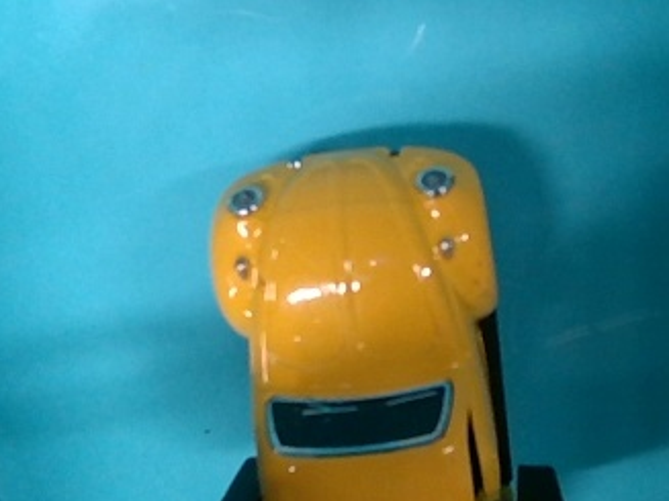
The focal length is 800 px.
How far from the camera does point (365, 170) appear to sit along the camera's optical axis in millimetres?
135

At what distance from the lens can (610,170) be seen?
0.151 meters

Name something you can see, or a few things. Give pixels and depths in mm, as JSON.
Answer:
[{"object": "yellow beetle car", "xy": [373, 414], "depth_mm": 126}]

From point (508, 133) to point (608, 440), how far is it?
0.246 ft

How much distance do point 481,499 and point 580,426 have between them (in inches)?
2.13

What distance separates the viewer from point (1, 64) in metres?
0.170

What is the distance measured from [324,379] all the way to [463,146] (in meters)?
0.057

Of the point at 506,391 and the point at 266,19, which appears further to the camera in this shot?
the point at 506,391

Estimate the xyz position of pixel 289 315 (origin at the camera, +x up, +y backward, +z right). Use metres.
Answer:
(-0.010, -0.130, -0.007)

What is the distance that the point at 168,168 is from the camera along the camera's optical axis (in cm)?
17.2

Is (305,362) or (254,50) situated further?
(254,50)

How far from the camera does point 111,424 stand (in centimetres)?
20.4

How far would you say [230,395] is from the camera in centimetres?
19.4

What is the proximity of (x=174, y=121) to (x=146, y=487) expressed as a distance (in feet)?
0.322

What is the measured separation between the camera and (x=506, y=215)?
0.526 feet

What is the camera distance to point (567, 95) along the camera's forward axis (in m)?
0.147

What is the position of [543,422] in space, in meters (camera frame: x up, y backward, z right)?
(-0.039, -0.177, 0.048)

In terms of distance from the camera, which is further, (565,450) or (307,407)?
(565,450)
